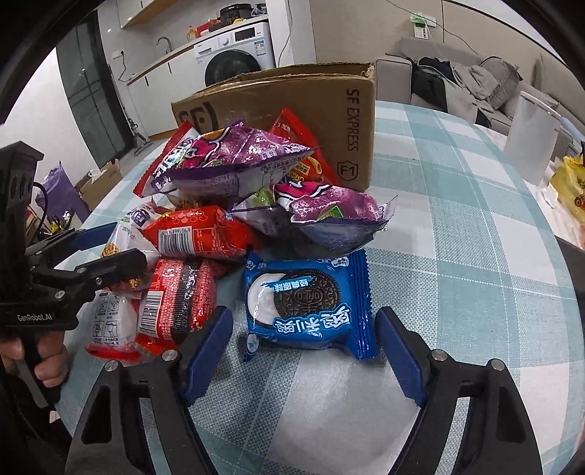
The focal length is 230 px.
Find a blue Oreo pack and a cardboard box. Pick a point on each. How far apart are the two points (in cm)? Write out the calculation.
Blue Oreo pack: at (299, 304), depth: about 11.0 cm
Cardboard box: at (332, 96), depth: about 13.7 cm
Offset across the image: about 14.4 cm
Depth offset = 13.7 - 11.0 = 2.7 cm
Straight-line distance = sqrt(offset across the image^2 + depth offset^2) = sqrt(14.4^2 + 2.7^2) = 14.7 cm
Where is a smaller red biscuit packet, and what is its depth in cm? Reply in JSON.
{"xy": [206, 231], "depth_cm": 12.0}
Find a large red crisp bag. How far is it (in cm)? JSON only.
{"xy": [313, 167], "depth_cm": 16.3}
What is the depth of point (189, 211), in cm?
12.5
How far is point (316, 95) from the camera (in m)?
0.14
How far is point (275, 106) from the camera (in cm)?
15.7
